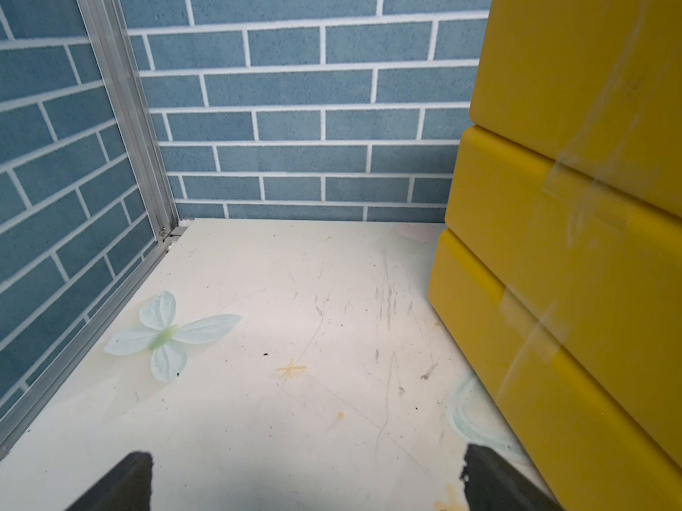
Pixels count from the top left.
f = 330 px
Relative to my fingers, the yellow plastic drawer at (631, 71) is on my right.
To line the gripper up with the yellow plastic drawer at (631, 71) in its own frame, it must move 94 millimetres up.
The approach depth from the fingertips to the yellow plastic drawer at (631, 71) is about 79 millimetres.
